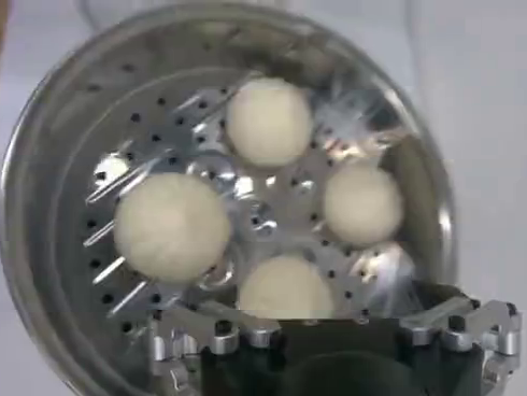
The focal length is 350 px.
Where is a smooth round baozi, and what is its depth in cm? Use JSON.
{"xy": [171, 234], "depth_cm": 21.6}
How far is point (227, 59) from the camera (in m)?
0.302
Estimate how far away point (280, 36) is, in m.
0.282
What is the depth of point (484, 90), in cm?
52.6
